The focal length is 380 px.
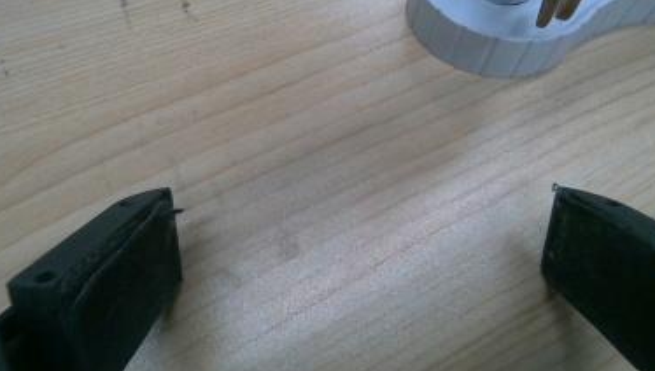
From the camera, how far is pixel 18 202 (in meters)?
0.10

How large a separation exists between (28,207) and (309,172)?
0.08 meters

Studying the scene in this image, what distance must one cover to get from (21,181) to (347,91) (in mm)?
97

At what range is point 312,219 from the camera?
0.329ft

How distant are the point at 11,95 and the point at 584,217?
16.0 centimetres

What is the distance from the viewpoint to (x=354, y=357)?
0.282ft

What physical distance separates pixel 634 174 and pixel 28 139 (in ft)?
0.57

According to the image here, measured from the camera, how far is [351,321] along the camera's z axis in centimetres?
9.0

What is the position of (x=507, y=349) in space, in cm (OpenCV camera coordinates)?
(4.1, 3.7, 8.7)

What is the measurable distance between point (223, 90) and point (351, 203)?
0.06 m

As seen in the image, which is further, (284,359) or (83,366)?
(284,359)

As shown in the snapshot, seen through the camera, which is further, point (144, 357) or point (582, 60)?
point (582, 60)

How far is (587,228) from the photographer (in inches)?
2.91

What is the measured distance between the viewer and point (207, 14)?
134 millimetres

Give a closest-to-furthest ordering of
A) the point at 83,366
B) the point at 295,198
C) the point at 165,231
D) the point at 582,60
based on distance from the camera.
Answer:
1. the point at 83,366
2. the point at 165,231
3. the point at 295,198
4. the point at 582,60

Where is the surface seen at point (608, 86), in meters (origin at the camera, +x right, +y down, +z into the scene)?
(0.090, -0.032, 0.121)

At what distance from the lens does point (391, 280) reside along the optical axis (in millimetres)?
94

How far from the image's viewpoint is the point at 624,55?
0.13 meters

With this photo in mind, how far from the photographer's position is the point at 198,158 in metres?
0.11

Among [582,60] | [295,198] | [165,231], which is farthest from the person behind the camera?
[582,60]

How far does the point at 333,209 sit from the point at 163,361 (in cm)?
5.4

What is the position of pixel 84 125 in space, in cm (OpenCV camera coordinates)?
(-7.3, -1.8, 11.2)

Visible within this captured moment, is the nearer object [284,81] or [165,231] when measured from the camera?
[165,231]
